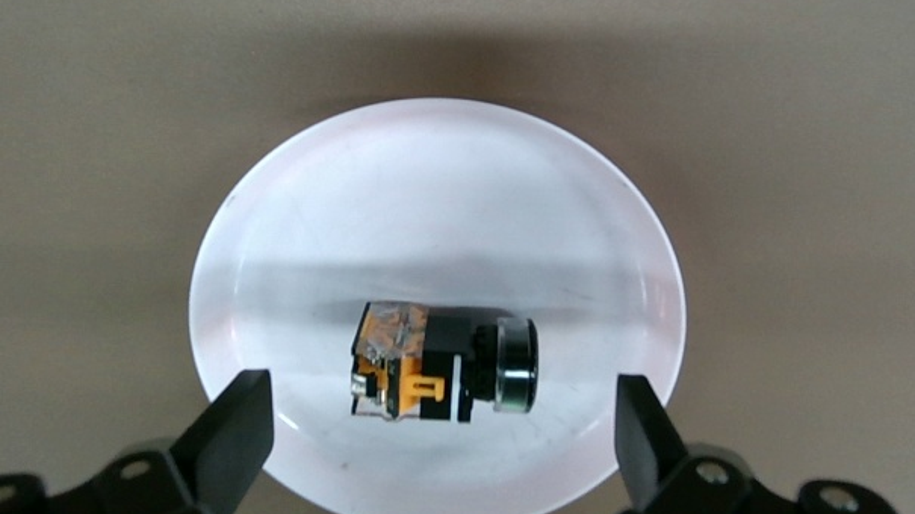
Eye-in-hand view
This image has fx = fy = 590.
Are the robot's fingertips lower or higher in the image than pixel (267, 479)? higher
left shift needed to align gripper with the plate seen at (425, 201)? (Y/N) Y
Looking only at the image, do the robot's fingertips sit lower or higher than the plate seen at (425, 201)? lower
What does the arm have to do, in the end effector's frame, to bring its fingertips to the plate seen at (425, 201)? left 0.012 m, up 0.043 m, forward 0.062 m
